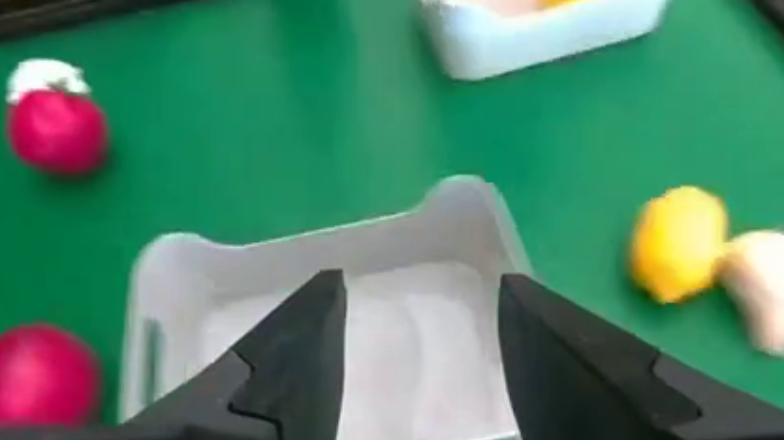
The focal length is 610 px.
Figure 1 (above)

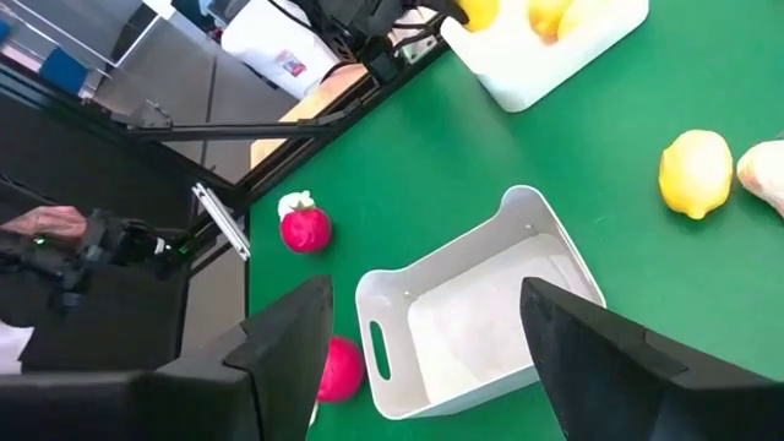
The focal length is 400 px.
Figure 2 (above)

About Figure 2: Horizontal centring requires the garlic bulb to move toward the left.
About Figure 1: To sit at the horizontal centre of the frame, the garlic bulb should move left.
